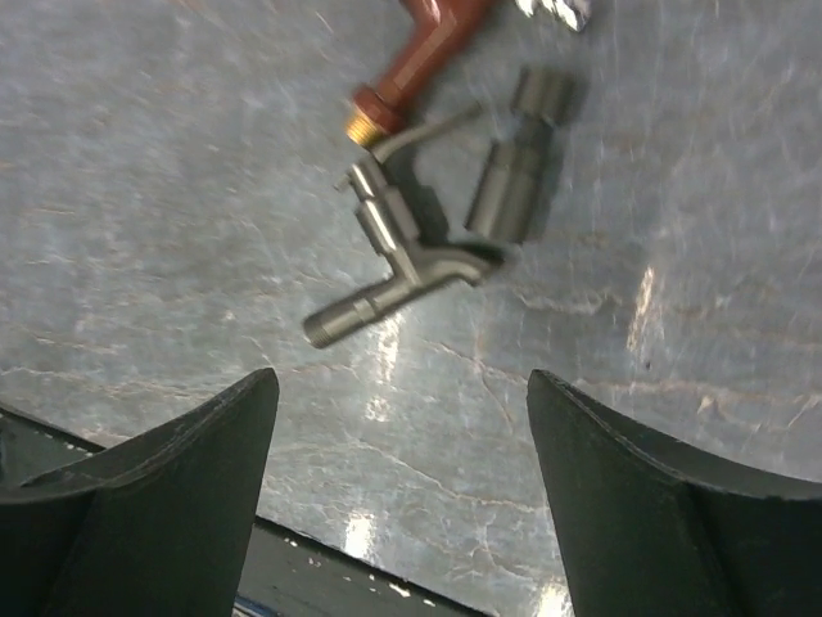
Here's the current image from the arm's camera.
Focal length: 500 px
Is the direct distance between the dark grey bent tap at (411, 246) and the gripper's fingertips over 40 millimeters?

yes

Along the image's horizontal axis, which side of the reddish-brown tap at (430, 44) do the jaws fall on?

left

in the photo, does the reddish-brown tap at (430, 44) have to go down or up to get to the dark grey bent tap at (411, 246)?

down

